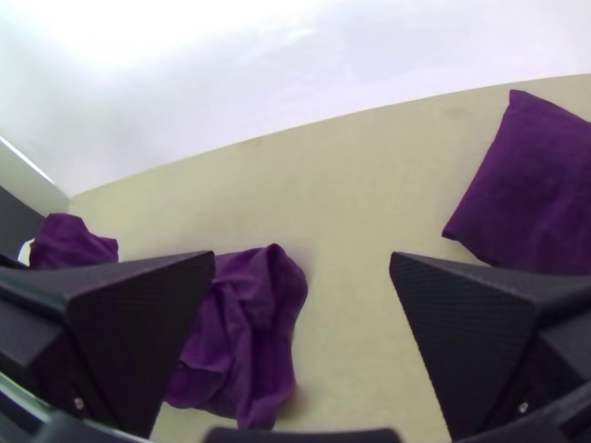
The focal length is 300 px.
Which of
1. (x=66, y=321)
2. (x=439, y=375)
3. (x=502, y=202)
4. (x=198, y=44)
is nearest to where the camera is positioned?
(x=66, y=321)

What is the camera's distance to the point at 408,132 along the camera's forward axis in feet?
1.170

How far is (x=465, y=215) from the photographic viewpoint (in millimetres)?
247

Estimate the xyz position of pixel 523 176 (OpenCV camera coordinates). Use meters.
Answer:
(0.205, -0.034, 0.212)

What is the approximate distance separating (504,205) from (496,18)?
35.3 cm

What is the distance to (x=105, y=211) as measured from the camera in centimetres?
55.5

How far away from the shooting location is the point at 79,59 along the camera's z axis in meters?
0.421

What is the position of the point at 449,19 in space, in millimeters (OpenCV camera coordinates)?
(242, -307, 343)

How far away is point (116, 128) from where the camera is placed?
615 mm

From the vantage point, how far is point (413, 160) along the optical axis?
338 mm

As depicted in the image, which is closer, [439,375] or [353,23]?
[439,375]

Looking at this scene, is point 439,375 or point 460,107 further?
point 460,107

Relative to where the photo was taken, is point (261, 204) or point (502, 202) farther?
point (261, 204)

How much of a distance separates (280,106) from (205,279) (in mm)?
504

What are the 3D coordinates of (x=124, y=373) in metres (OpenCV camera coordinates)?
(-0.040, 0.038, 0.057)

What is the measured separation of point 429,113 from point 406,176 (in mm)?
108

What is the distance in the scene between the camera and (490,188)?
23.4 centimetres

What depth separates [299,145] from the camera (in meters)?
0.419

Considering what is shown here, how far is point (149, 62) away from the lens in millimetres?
448

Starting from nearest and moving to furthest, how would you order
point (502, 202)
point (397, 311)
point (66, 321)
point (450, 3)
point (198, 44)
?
point (66, 321) < point (502, 202) < point (397, 311) < point (450, 3) < point (198, 44)

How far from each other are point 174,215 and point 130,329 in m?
0.427

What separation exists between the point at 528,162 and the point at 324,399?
297 millimetres

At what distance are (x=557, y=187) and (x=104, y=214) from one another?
2.414ft
